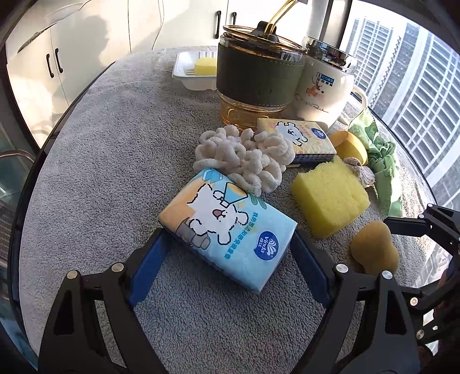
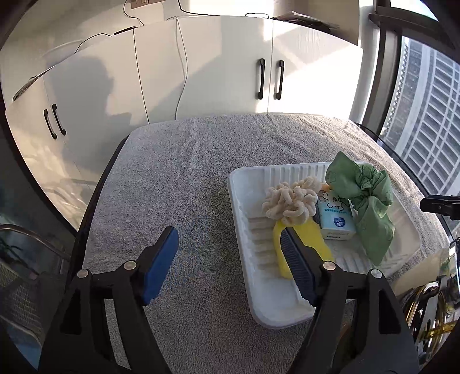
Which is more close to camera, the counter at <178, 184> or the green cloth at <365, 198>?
the green cloth
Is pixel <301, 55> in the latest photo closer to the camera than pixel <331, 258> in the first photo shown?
no
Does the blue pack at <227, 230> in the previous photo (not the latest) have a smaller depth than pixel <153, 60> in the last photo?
yes
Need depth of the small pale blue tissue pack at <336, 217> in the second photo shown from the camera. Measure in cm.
18.2 centimetres
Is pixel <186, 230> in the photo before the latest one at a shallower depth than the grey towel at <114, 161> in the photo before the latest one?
yes
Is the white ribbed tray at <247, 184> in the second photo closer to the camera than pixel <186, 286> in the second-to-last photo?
no
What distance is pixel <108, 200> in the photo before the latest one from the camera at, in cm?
12.7 centimetres
